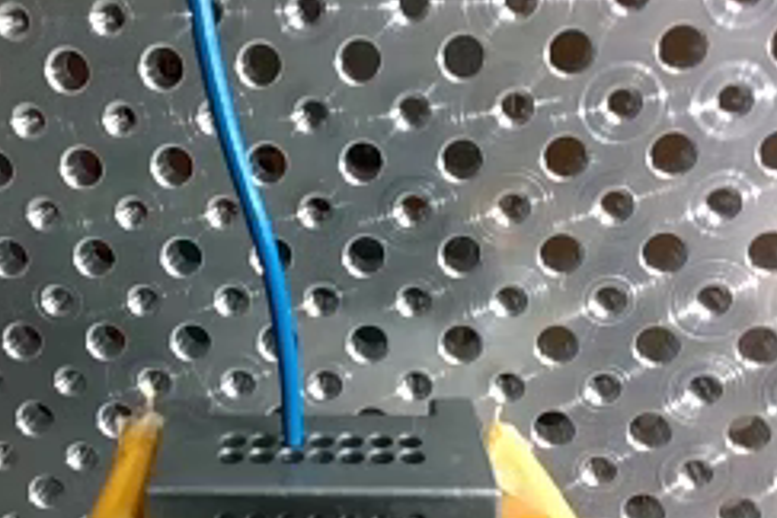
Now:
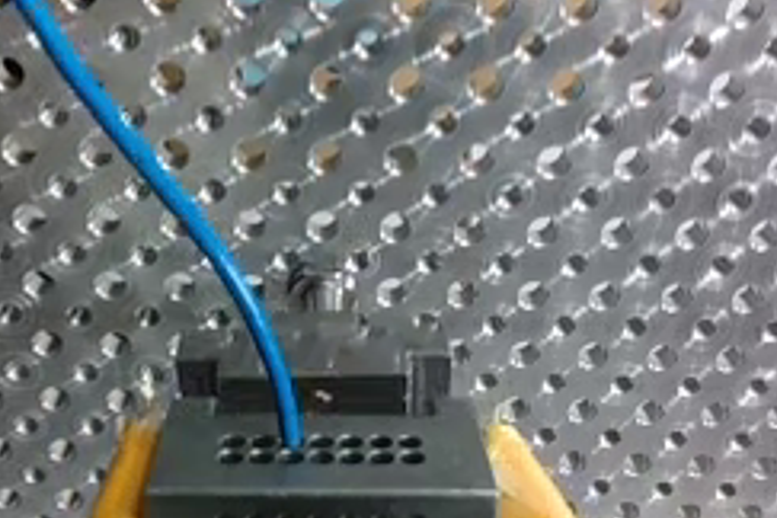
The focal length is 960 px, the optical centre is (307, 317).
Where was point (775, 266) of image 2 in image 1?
out of view
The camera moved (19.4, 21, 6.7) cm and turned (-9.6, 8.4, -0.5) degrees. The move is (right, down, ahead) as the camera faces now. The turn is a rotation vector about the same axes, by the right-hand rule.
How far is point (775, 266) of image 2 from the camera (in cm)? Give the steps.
Match in image 1: out of view, so can't triangulate
Estimated depth ≈ 26.9 cm
